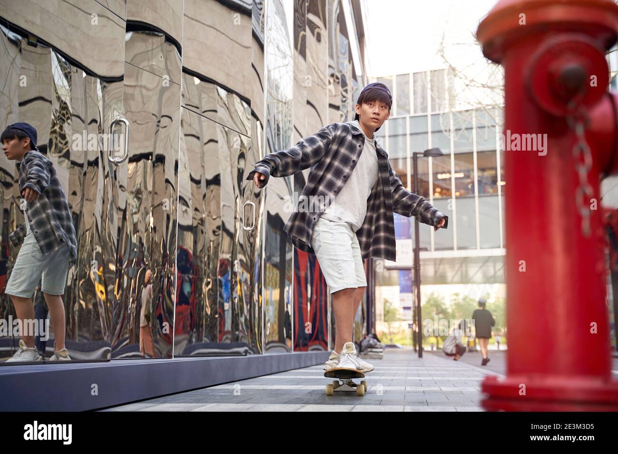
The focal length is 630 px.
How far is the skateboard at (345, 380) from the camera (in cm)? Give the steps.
Opposite edges: (325, 386), (367, 386)
Real span: about 27.2 cm
Span in the image = 367 - 325 = 42 px
Depth = focal length * real span / span in the image = 630 * 27.2 / 42 = 408.0 cm
